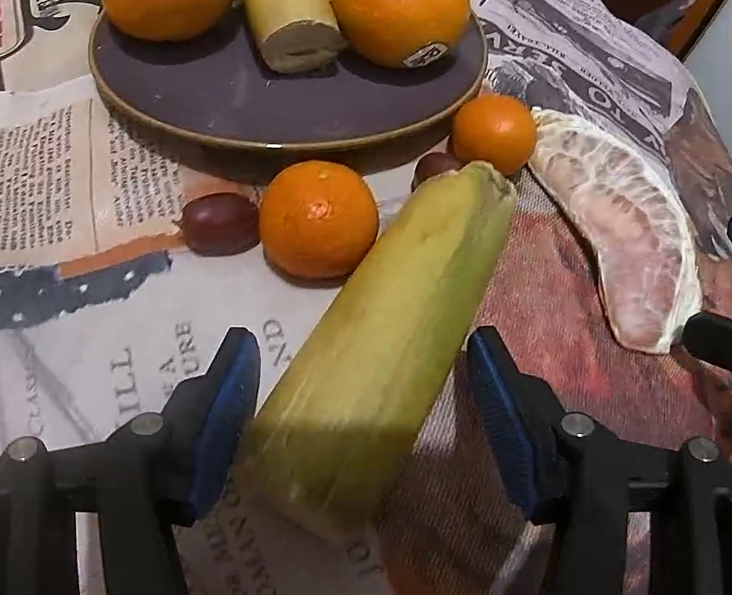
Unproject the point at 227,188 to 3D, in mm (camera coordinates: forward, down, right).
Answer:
(153, -38, -50)

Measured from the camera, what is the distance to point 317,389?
0.099 m

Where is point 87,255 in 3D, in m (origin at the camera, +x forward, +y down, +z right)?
(0.132, -0.011, -0.095)

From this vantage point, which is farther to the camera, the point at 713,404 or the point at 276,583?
the point at 713,404

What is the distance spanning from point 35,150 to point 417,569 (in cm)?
19.6

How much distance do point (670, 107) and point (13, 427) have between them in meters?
0.397

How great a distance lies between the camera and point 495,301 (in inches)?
5.71

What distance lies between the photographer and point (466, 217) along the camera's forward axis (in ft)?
0.396

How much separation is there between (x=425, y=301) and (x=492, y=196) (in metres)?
0.042

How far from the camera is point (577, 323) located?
0.477 feet

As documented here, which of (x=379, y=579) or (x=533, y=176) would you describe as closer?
(x=379, y=579)

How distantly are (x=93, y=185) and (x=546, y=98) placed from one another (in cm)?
21.0

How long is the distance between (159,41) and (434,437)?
0.634ft

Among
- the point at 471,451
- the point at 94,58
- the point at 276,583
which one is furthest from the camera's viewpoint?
the point at 94,58

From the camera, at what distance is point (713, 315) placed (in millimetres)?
122

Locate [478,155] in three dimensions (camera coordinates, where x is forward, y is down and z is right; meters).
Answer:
(0.153, -0.050, 0.041)

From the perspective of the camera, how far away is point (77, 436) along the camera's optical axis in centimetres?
10.5

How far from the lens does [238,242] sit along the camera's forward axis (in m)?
0.140

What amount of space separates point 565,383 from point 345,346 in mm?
77

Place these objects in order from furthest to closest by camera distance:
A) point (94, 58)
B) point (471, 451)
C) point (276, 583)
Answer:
point (94, 58) → point (471, 451) → point (276, 583)

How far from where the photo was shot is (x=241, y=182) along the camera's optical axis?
0.155 meters

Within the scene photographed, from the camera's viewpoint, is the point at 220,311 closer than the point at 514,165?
Yes

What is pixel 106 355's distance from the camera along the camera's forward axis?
0.388 ft
